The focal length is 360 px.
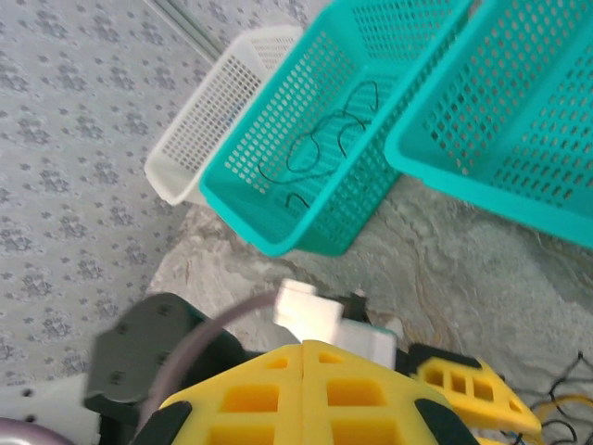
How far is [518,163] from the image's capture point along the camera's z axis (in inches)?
13.48

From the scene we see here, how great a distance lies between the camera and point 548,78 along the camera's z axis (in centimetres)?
35.9

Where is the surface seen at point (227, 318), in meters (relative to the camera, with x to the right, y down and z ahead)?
(-0.036, 0.049, 0.186)

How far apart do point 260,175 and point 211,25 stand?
1.333 ft

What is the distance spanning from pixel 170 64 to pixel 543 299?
30.27 inches

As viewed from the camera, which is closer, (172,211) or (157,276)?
(157,276)

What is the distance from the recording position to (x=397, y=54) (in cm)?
50.8

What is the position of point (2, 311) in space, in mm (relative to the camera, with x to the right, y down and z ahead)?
(-494, 149, 599)

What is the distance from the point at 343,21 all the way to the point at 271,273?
15.05 inches

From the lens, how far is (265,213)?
51.5 centimetres

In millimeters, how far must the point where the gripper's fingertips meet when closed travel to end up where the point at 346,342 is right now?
57

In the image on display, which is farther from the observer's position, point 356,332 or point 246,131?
point 246,131

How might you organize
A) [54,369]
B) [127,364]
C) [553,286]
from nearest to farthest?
[127,364], [553,286], [54,369]

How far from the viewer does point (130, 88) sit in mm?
705

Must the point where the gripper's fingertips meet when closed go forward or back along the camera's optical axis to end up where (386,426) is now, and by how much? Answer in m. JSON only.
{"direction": "back", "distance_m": 0.035}

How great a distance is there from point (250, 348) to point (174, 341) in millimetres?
299

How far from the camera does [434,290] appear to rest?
34.0 cm

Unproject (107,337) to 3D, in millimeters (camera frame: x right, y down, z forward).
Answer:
(-102, 62, 192)

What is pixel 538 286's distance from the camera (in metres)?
0.286

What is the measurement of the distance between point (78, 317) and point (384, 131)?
0.654 metres

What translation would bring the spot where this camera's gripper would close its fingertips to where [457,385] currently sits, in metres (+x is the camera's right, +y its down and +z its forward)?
(0.083, 0.050, 0.095)

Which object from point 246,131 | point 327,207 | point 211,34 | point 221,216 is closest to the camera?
point 327,207

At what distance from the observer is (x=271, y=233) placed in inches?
16.05

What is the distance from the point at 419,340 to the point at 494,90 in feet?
0.810

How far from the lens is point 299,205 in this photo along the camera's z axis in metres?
0.520

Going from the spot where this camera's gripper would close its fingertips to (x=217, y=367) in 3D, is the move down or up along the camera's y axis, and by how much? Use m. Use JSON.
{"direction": "down", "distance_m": 0.038}

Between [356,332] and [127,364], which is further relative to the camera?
[127,364]
